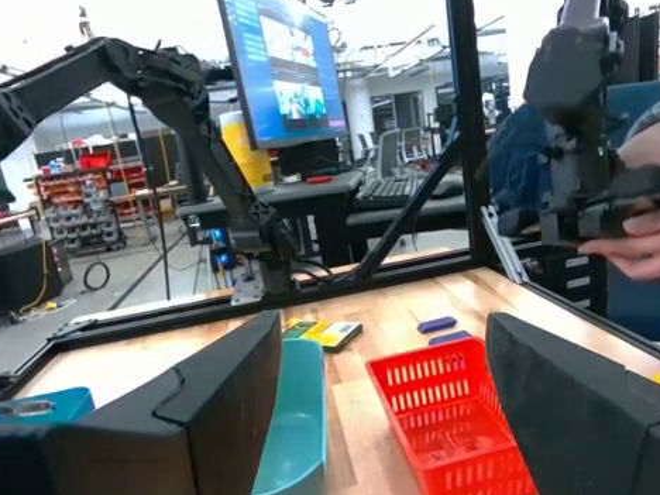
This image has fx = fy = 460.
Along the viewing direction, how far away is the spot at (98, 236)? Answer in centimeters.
417.2 cm
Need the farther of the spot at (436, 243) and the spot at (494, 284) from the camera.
The spot at (436, 243)
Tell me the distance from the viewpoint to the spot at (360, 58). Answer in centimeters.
376.6 cm
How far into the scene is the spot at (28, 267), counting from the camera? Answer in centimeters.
341.7 cm
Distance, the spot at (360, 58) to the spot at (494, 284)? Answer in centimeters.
350.2 cm
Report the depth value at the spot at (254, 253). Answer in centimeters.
73.2 cm
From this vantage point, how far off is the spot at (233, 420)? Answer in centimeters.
7.5 cm
